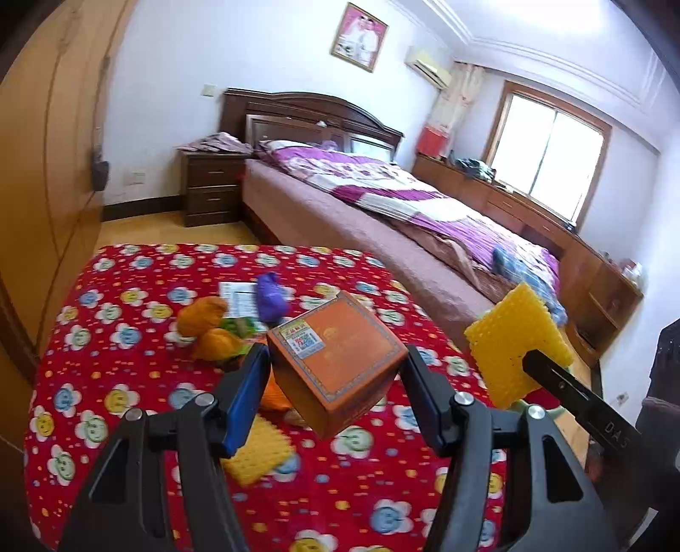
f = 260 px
the spot at pixel (284, 142) compared to the spot at pixel (487, 386), nearer - The spot at pixel (487, 386).
the spot at pixel (376, 491) distance from viewpoint - 17.1 cm.
camera-to-spot at pixel (341, 134) distance - 222.2 cm.
distance from camera to the spot at pixel (141, 291) - 28.9 cm.
estimated depth of the spot at pixel (206, 375) - 23.0 cm.
